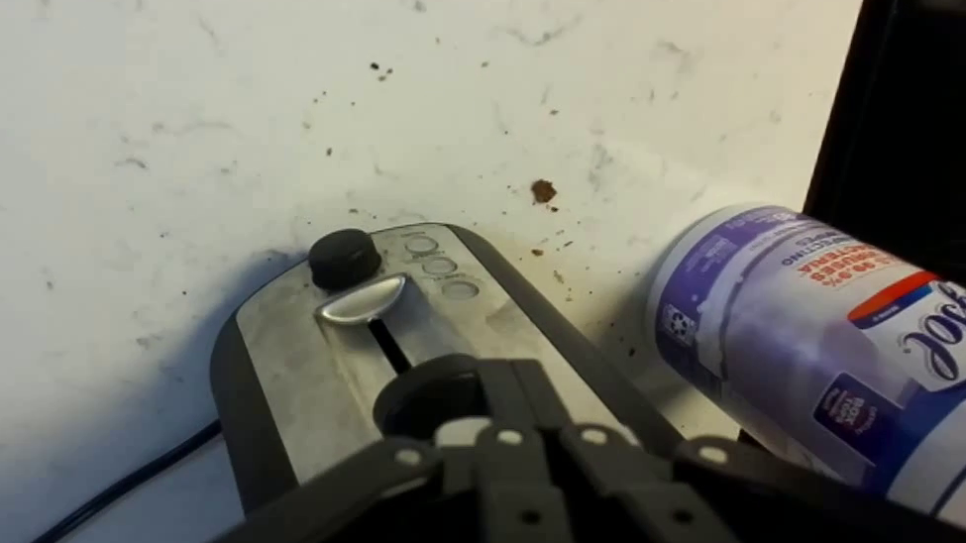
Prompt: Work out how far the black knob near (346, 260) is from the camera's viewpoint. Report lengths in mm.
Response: 281

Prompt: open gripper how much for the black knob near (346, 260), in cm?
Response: 2.7

